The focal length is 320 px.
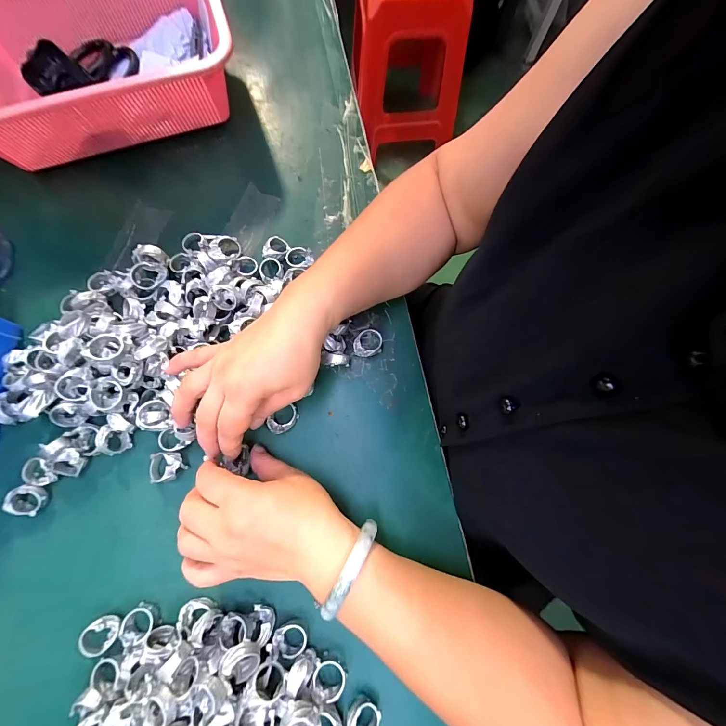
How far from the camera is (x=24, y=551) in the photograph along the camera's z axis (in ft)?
0.92

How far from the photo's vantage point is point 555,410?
0.576 feet

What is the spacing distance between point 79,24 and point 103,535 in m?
0.58

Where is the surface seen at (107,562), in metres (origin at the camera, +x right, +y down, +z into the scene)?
(-0.223, 0.173, 0.280)

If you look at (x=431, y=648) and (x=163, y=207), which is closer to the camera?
(x=431, y=648)

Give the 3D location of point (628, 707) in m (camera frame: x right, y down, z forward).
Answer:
(0.143, 0.185, 0.173)

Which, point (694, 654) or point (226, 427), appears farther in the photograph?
point (226, 427)

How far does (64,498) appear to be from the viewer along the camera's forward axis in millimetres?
289

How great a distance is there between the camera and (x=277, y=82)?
410 mm

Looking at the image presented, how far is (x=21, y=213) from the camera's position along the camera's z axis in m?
0.36

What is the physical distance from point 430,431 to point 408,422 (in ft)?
0.07

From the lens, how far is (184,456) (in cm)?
29.2

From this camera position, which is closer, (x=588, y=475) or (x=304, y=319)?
(x=588, y=475)

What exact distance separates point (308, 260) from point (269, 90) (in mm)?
247

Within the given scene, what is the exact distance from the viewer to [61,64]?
350 mm

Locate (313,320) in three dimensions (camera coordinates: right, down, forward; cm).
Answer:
(-3.8, -3.2, 24.3)

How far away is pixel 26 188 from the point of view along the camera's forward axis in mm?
364

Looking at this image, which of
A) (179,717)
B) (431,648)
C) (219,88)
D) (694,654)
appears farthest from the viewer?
(219,88)

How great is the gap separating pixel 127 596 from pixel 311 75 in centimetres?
59.9

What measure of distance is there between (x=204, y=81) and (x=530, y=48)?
186.8cm

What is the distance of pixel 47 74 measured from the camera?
13.92 inches

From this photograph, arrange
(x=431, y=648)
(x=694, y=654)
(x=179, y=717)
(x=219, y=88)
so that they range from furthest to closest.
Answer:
(x=219, y=88) > (x=179, y=717) > (x=431, y=648) > (x=694, y=654)

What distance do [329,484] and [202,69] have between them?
41.5 cm
